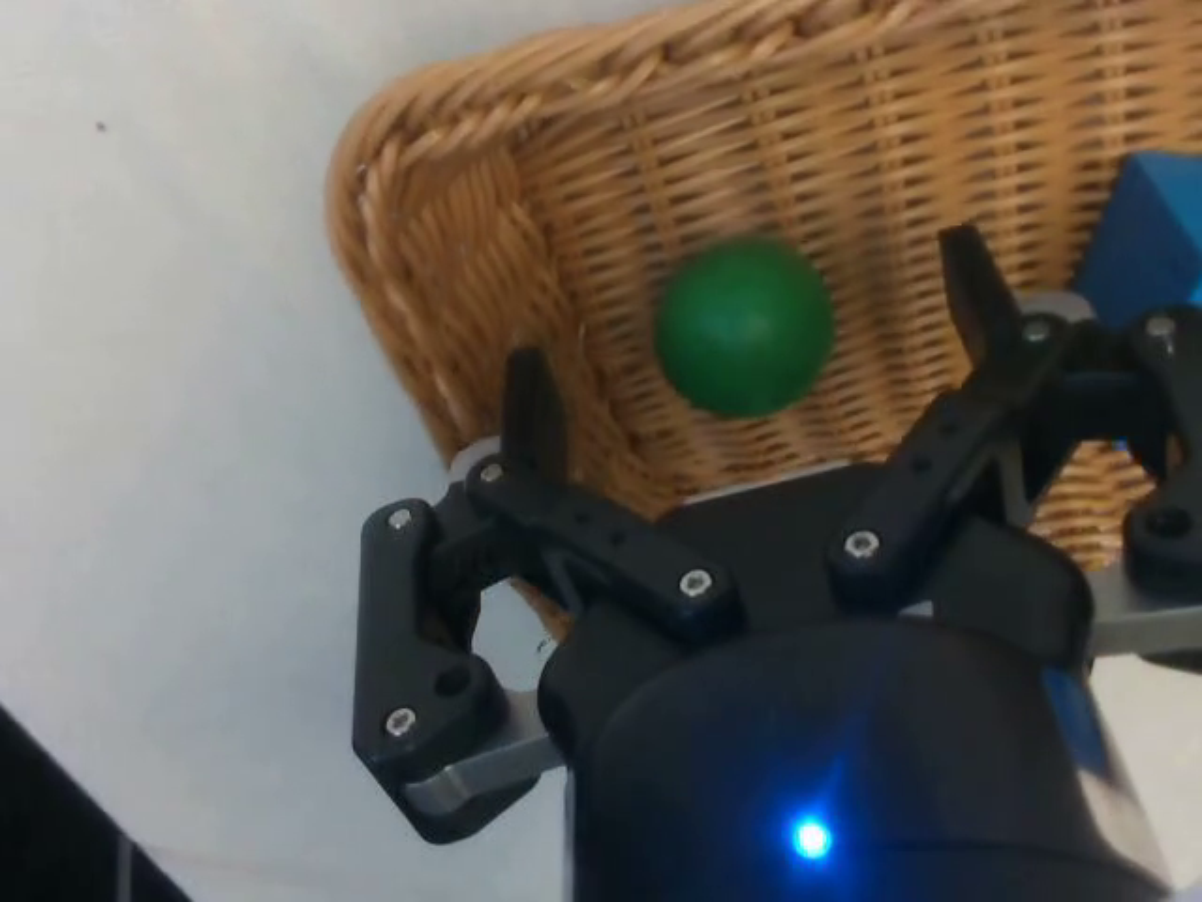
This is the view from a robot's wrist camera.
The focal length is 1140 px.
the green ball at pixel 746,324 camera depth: 25.8 cm.
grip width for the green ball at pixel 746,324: 4.2 cm.
